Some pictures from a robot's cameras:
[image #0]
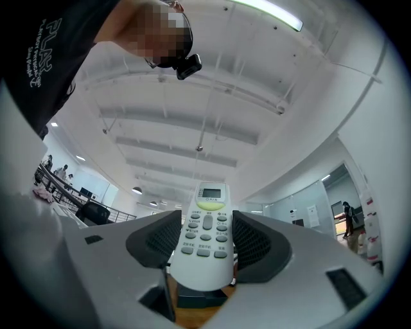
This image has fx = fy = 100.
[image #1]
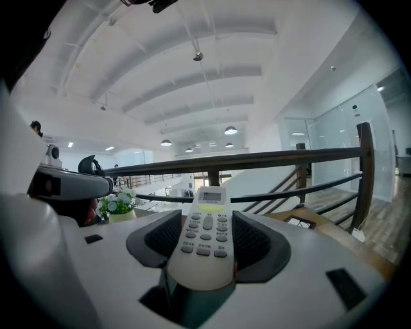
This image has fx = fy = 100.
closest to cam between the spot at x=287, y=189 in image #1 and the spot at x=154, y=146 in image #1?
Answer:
the spot at x=287, y=189 in image #1
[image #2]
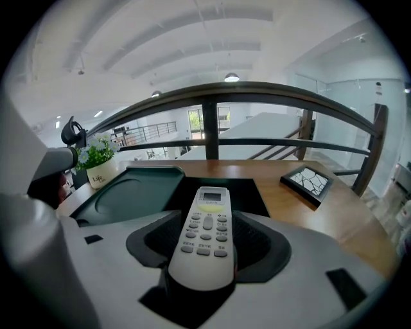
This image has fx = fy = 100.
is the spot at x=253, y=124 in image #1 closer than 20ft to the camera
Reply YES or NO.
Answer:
YES
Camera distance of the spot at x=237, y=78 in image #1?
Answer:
~8.0ft
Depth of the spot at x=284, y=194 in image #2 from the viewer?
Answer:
~0.6ft
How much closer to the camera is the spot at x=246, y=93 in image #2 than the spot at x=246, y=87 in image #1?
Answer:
8.3ft
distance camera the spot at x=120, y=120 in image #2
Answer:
~1.5ft
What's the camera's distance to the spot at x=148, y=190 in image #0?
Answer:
~21.8ft
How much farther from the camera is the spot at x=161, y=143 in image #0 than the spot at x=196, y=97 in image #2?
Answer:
10.5ft
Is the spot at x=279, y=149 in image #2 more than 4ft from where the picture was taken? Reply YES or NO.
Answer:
YES
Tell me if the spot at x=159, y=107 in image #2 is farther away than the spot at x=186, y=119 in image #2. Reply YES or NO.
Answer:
NO
